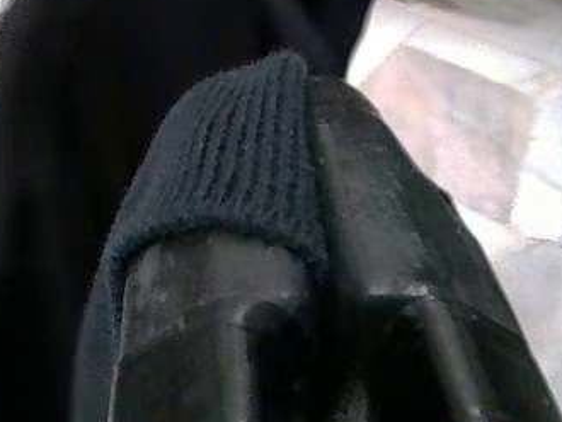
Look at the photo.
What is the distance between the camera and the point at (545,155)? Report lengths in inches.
41.0 in.
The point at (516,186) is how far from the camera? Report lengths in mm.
1008 mm.
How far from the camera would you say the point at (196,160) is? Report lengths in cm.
6.5 cm.
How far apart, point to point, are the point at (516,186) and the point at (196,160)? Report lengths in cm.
100.0 cm.
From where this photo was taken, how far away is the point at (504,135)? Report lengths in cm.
106.1 cm.
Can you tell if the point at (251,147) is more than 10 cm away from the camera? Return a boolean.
False
